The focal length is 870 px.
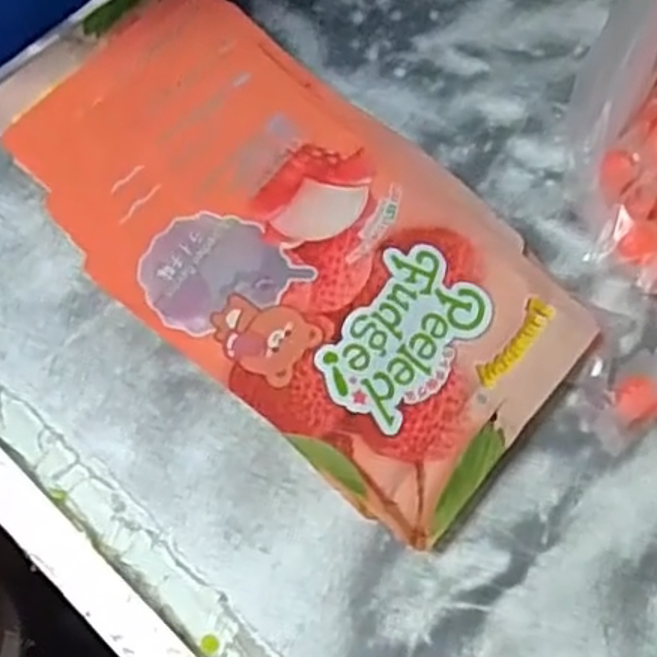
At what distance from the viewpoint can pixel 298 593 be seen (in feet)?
1.357

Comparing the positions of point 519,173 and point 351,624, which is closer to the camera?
point 351,624

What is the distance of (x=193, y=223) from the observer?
0.458 meters

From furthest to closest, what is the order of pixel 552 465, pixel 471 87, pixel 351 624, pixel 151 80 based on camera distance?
pixel 471 87 → pixel 151 80 → pixel 552 465 → pixel 351 624

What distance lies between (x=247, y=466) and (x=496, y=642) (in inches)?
5.72

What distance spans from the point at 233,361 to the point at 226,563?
0.322 feet

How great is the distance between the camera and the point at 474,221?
471 mm

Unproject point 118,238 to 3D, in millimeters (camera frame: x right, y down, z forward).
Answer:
(-109, -47, 449)

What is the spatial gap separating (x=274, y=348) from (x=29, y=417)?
0.446ft

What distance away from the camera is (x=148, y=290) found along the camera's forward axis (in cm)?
43.6

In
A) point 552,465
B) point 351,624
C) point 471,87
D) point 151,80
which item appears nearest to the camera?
point 351,624

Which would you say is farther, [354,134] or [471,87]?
[471,87]

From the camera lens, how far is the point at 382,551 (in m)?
0.424

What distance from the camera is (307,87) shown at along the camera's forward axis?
0.505m

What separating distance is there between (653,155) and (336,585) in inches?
10.84

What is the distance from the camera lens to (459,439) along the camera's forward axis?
0.428 metres

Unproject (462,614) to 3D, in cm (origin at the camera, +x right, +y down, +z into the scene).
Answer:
(6.3, 13.5, 41.2)

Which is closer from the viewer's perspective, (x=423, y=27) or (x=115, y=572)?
(x=115, y=572)

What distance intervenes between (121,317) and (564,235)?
0.831ft

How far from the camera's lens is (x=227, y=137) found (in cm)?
48.2

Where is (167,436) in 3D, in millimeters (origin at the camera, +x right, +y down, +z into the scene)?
(-83, 56, 445)

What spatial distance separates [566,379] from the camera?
46.1 cm

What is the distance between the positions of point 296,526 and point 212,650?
71 mm
